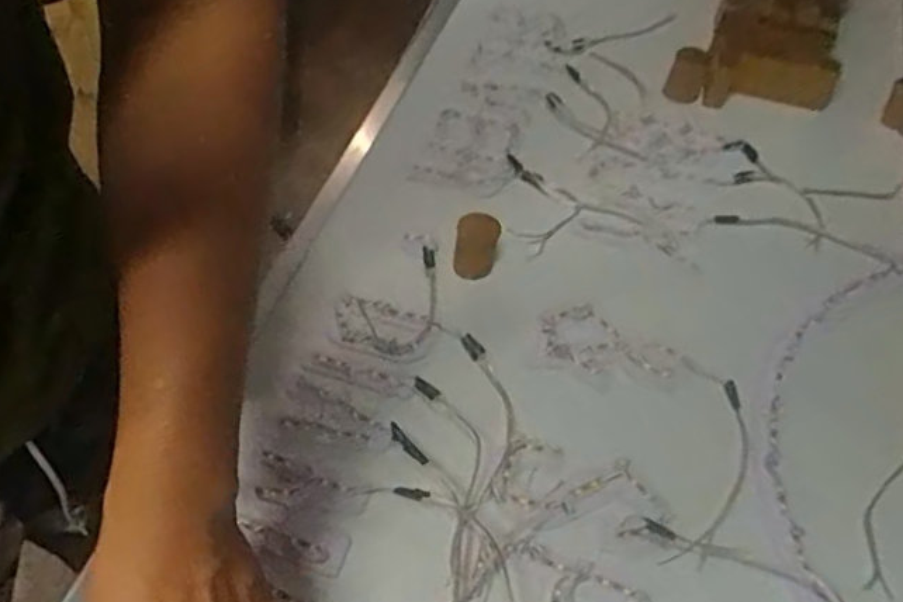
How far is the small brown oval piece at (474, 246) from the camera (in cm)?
63.3
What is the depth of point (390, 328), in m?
0.589
